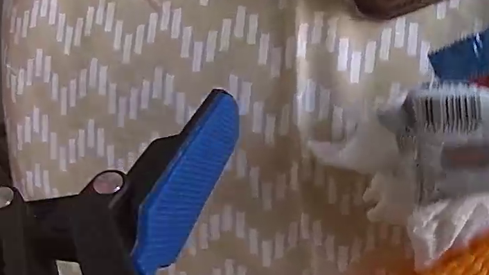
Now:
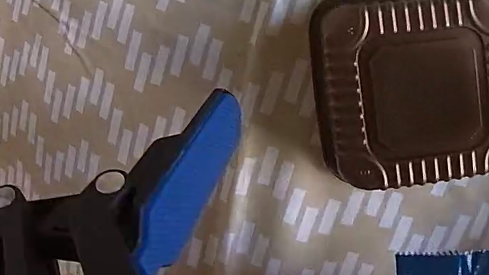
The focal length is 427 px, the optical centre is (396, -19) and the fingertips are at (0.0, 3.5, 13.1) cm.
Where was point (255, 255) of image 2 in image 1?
[321, 109]
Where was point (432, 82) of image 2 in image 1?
out of view
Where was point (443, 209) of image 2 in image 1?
[448, 28]
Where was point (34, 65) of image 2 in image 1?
[100, 22]
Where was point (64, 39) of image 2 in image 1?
out of view
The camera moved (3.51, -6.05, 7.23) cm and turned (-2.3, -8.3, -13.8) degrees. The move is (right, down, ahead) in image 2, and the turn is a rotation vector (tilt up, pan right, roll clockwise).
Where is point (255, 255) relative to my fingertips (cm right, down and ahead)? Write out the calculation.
In image 1: (321, 109)
Lens distortion: too large to triangulate
Estimated depth ~ 13.8 cm
Right of the camera ~ -5.7 cm
Down from the camera ~ 10.9 cm
Offset = (right, down, depth) - fingertips = (-5.7, 10.9, 13.8) - (0.0, 3.5, 13.1) = (-5.7, 7.4, 0.7) cm
Between the fingers? no
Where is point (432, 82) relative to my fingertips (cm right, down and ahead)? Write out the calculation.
In image 1: out of view, so can't triangulate
Estimated depth ~ 12.2 cm
Right of the camera = (x - centre x) * depth / focal length = (432 - 396) * 12.2 / 427 = 1.0 cm
Down from the camera = (y - centre y) * depth / focal length = (82 - (-19)) * 12.2 / 427 = 2.9 cm
Offset = (right, down, depth) - fingertips = (1.0, 2.9, 12.2) - (0.0, 3.5, 13.1) = (1.0, -0.6, -0.9) cm
Between the fingers? yes
